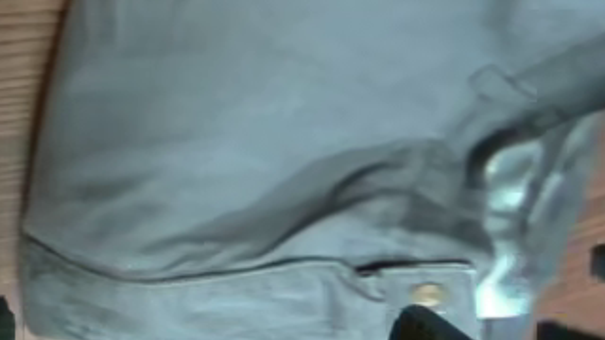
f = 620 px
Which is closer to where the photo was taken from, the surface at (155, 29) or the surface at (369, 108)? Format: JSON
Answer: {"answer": "surface at (155, 29)"}
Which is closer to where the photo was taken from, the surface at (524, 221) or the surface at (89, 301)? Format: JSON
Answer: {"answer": "surface at (89, 301)"}
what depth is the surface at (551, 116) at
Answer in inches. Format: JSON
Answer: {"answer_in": 12.9}
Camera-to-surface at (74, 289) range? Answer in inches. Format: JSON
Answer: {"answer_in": 11.2}
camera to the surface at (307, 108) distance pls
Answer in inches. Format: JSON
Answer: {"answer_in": 11.3}
